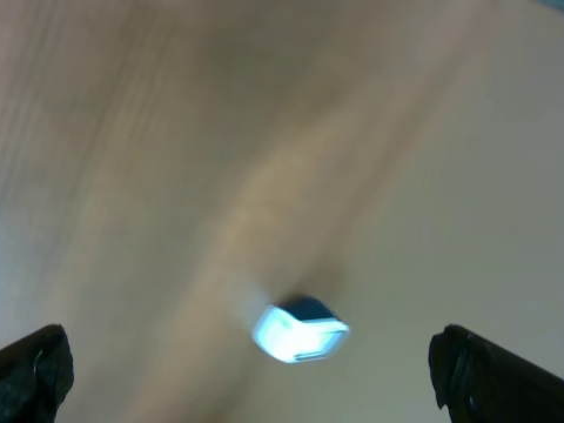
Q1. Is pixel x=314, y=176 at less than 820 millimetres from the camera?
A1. Yes

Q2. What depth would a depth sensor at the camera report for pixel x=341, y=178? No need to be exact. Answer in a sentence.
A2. That's 496 millimetres.

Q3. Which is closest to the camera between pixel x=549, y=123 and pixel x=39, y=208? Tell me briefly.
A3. Pixel x=39, y=208, I think.

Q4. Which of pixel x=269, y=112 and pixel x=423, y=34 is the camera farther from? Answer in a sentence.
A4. That would be pixel x=423, y=34.

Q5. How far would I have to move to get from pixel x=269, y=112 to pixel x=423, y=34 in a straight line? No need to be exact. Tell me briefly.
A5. Best guess: 229 millimetres.

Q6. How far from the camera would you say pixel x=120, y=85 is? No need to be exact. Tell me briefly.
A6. 204 millimetres, roughly.

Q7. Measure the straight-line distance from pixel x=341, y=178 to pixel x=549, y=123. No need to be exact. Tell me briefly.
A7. Estimated: 301 millimetres.

